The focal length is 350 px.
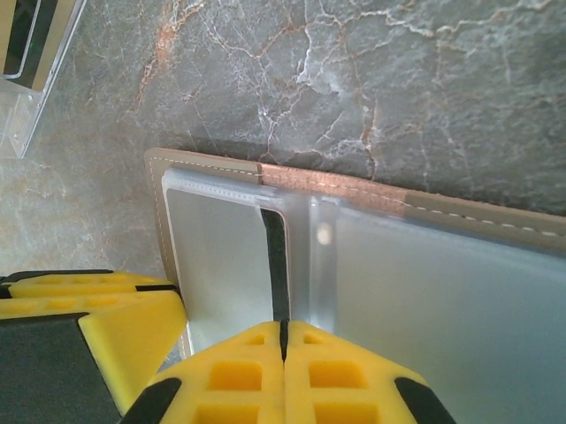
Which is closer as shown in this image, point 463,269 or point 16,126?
point 463,269

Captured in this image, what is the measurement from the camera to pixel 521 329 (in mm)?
66

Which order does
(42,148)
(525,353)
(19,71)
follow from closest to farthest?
(525,353), (19,71), (42,148)

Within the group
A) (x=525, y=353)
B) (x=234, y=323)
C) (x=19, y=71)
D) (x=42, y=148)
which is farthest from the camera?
(x=42, y=148)

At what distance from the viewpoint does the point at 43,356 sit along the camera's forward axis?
0.329 ft

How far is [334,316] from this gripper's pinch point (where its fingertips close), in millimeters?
14

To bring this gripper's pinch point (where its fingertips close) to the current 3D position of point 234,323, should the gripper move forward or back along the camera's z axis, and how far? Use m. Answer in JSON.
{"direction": "forward", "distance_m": 0.030}

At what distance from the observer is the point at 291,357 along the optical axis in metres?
0.07

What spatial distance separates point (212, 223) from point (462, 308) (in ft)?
0.26

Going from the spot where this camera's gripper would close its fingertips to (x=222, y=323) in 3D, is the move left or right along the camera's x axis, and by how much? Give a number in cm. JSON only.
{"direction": "left", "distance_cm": 2.4}

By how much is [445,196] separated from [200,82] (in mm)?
84

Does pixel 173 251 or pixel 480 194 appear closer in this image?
pixel 480 194

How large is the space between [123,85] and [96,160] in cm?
5.5

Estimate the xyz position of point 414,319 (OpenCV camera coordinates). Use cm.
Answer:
(3.0, 2.6, 8.0)

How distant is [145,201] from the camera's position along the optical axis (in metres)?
0.16

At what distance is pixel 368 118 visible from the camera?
0.264 ft

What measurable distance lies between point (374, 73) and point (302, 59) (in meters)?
0.02

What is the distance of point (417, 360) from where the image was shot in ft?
0.28

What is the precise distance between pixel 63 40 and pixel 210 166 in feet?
0.39

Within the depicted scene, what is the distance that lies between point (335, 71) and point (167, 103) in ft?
0.24

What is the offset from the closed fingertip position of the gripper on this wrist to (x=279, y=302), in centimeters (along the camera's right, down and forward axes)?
(-0.2, -0.7, 1.2)

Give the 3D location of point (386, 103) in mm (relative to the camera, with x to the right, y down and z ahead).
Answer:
(22, -24, 77)

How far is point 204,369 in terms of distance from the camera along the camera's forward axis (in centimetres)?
6.7

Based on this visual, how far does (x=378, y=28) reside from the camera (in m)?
0.07

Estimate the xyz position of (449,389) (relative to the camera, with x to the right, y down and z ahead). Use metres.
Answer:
(0.039, 0.043, 0.082)

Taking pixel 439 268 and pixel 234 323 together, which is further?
pixel 234 323

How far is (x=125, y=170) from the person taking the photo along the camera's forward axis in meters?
0.16
